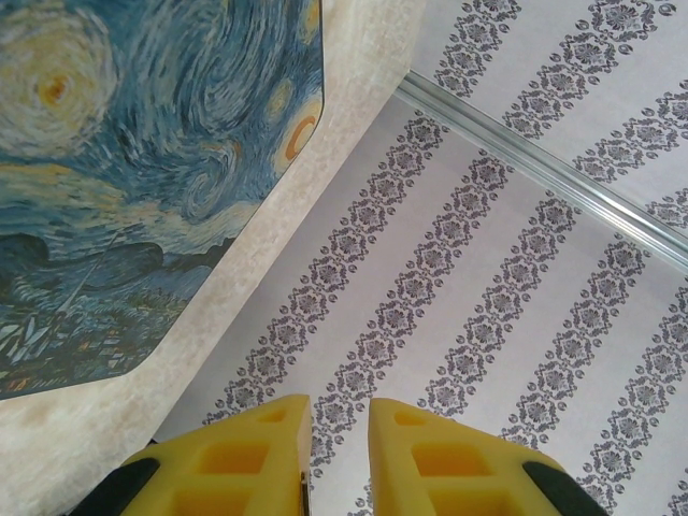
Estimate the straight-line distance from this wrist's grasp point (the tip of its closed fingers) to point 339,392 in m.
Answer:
0.608

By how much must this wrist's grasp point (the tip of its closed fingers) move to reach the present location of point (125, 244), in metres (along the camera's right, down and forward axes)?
(-0.052, -0.038, 0.008)

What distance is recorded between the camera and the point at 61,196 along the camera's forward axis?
74mm

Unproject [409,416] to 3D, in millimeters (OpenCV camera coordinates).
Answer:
(14, 30, 82)

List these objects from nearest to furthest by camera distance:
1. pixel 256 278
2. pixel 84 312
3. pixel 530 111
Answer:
pixel 84 312 → pixel 256 278 → pixel 530 111

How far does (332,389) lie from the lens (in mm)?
676

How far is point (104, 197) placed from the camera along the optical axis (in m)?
0.085

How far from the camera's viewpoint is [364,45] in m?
0.415

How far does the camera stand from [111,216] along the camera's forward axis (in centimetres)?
9.0

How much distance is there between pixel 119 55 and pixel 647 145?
698 mm

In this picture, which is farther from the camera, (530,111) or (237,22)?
(530,111)

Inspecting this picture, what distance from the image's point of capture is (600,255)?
71.2cm

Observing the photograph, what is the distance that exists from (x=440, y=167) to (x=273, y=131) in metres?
0.640

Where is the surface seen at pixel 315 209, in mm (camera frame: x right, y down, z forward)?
(-36, -89, 721)

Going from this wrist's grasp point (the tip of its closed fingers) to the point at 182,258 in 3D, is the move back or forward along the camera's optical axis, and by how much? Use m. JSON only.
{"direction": "forward", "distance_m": 0.042}

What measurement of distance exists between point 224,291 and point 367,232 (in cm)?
30.5

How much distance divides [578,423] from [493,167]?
0.444 m

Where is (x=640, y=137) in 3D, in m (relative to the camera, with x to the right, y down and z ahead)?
(0.414, -0.170, 0.570)

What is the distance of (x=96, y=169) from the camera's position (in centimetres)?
7.8

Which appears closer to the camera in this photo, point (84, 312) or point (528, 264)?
point (84, 312)

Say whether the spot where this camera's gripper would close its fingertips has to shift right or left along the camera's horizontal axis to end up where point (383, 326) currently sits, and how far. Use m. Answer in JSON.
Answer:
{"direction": "right", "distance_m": 0.075}

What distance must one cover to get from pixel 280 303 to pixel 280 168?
0.541 metres

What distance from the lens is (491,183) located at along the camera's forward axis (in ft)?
2.400

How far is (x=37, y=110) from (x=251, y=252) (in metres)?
0.431

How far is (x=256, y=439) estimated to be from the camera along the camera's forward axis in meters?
0.072

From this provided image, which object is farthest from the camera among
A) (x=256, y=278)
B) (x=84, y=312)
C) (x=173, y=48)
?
(x=256, y=278)
